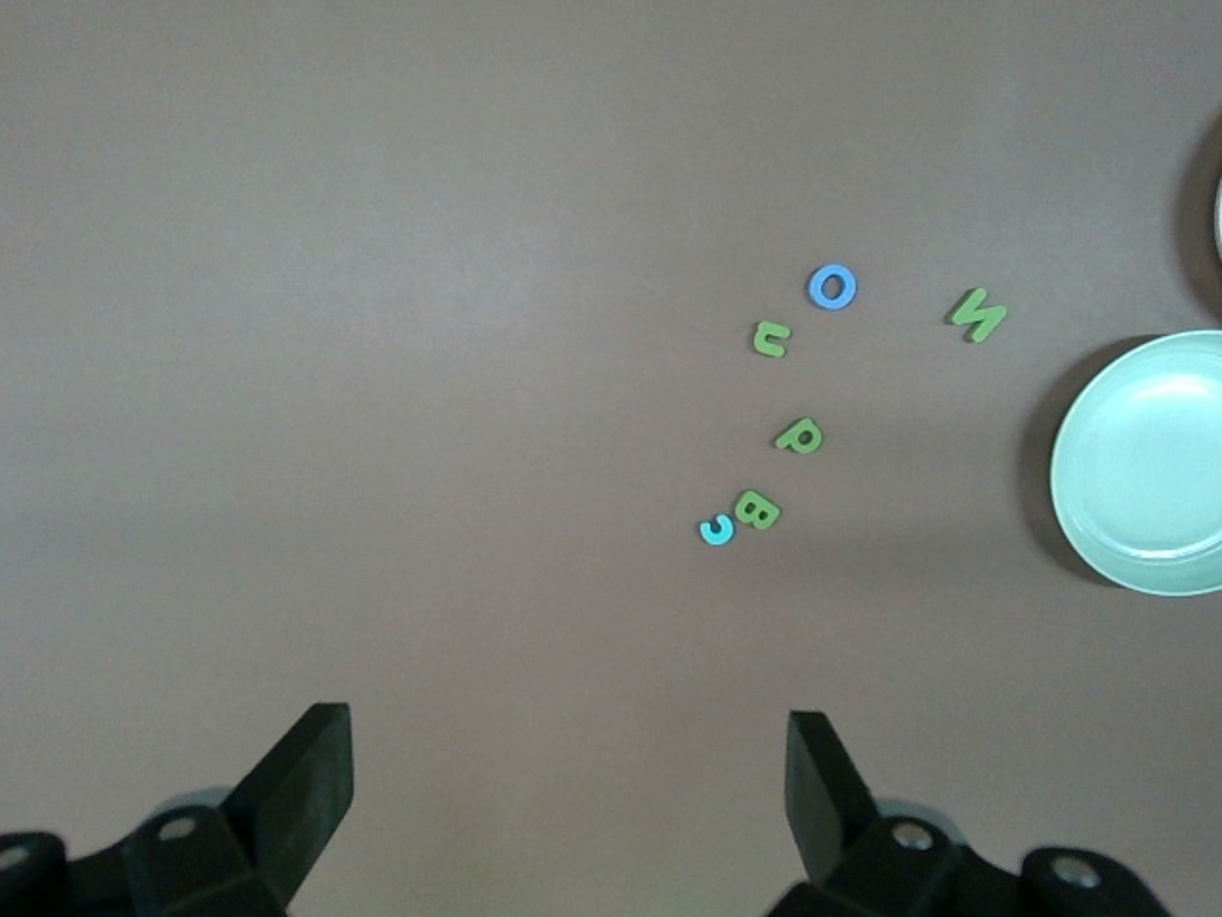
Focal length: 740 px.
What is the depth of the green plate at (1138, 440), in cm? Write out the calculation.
Physical size: about 18.2 cm
Edges: (1136, 350), (1136, 589)
Size in pixels = 589 - 350 = 239 px
Distance from the camera = focal length * physical size / size in pixels = 740 * 18.2 / 239 = 56.4 cm
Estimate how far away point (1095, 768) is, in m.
0.614
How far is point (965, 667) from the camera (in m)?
0.605
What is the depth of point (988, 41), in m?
0.525
